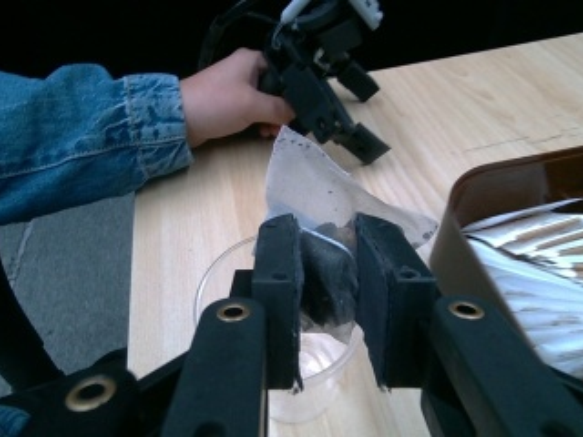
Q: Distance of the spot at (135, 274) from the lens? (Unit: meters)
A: 0.286 m
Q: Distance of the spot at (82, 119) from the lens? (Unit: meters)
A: 0.282 m
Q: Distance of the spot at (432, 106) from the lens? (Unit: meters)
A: 0.391 m
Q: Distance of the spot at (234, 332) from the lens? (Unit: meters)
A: 0.064 m
